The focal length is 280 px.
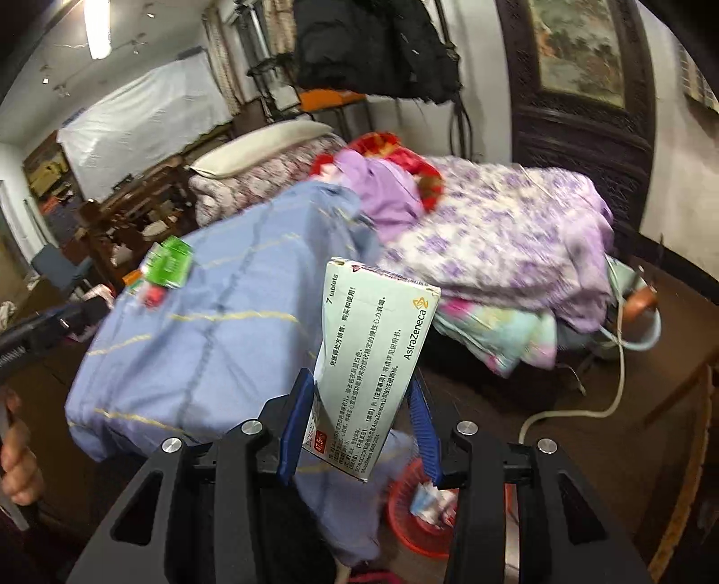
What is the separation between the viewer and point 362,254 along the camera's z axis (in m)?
0.59

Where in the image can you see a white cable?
[582,413]

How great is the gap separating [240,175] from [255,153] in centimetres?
13.9

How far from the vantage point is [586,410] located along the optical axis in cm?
52.4

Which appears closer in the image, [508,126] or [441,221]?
[441,221]

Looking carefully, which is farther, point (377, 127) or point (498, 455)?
point (377, 127)

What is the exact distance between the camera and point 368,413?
0.368 feet

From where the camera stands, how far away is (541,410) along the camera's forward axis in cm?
57.5

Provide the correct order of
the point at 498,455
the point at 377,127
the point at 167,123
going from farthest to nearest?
the point at 167,123 > the point at 377,127 > the point at 498,455

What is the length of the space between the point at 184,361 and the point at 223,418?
10.5cm

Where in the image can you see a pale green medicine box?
(372,359)

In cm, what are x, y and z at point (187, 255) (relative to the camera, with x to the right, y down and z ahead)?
(-29.4, -8.6, 39.6)

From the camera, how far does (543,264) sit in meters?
0.36

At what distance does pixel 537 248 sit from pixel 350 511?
1.531ft

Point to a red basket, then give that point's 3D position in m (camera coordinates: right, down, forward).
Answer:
(417, 512), at (0.120, 0.438, 0.459)

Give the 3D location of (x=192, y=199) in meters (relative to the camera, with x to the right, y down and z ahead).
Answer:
(-1.187, -0.751, 1.578)

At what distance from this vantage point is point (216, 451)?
2.74 inches

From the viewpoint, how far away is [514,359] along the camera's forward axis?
44.5 centimetres

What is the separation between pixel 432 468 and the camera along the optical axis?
0.230ft

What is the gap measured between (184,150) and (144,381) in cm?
326.6
